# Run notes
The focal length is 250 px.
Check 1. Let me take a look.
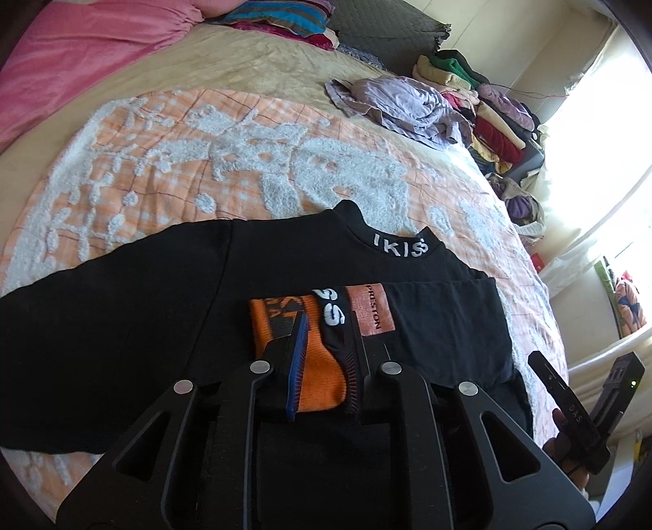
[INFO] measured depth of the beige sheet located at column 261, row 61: 55.6 centimetres
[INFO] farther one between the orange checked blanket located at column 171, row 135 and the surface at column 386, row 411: the orange checked blanket located at column 171, row 135
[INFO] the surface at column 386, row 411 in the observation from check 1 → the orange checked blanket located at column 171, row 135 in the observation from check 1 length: 35.7 centimetres
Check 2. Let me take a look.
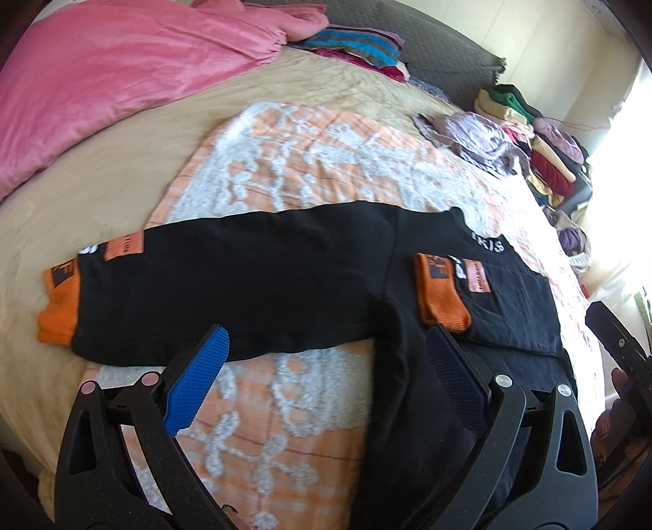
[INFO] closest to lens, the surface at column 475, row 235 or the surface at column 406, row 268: the surface at column 406, row 268
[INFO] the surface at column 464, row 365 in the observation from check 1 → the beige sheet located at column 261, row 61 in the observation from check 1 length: 85.1 centimetres
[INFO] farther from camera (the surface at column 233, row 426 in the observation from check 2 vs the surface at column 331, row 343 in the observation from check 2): the surface at column 331, row 343 in the observation from check 2
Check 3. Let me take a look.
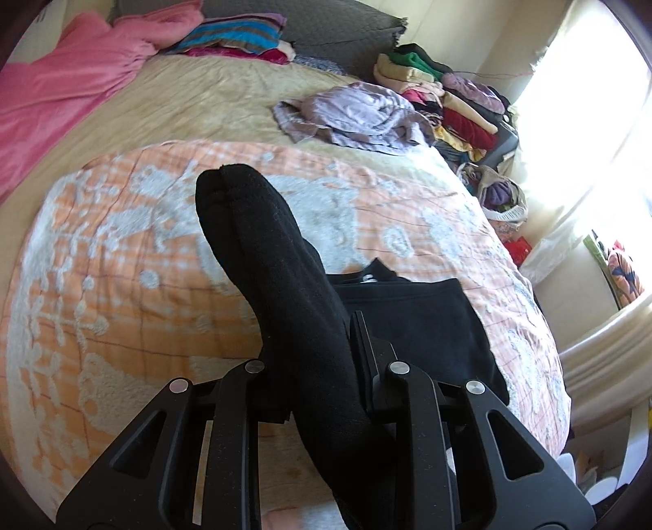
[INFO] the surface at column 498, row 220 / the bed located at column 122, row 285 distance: 164.0 centimetres
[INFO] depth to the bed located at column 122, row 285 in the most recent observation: 20.0 centimetres
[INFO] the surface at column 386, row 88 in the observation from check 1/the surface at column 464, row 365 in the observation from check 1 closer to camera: the surface at column 464, row 365 in the observation from check 1
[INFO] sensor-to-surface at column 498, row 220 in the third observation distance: 123.5 centimetres
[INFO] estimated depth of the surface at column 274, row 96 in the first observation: 43.4 centimetres
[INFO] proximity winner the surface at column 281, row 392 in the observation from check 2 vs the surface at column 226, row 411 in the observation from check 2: the surface at column 226, row 411 in the observation from check 2
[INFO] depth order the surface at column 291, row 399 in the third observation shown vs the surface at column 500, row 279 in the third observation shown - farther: the surface at column 500, row 279 in the third observation shown
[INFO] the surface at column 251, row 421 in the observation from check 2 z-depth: 14.2 centimetres
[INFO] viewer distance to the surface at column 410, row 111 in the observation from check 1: 60.8 centimetres
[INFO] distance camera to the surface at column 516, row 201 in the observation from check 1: 121.1 centimetres
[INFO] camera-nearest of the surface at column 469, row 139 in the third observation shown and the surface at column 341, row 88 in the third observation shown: the surface at column 341, row 88 in the third observation shown
